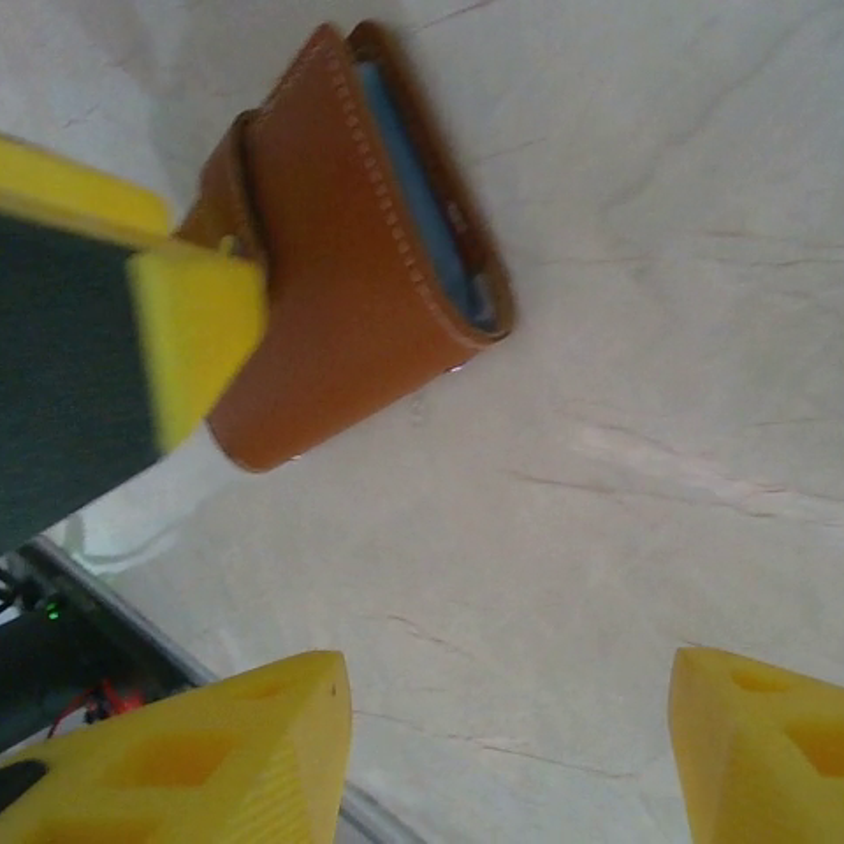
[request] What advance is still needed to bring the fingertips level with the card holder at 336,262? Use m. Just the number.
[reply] 0.080
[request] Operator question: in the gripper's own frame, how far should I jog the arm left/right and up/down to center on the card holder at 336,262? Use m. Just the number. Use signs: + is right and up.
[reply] [-0.036, 0.038]
